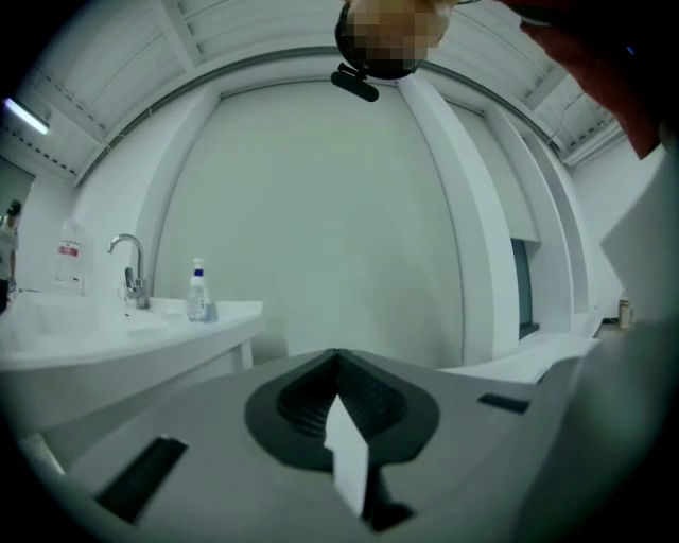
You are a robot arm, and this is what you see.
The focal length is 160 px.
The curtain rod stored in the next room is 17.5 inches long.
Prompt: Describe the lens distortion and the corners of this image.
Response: Strong fisheye curvature with dark corners

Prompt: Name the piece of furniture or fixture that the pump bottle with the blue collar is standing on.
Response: The white sink counter

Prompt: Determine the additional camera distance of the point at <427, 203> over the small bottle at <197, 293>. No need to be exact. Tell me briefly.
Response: The point at <427, 203> is 15 inches farther back.

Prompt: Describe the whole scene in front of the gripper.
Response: A fisheye view shows a mostly white room with a sink, a chrome faucet and some bottles on the left, and a large pale panel in the middle. A grey and black gripper fills the bottom of the view. At the top, a person with a blurred face is partly visible, with something red at the upper right.

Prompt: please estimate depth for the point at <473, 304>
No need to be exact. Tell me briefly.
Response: It's roughly 23 inches from the lens.

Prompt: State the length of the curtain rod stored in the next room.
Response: The curtain rod is 17.5 inches long.

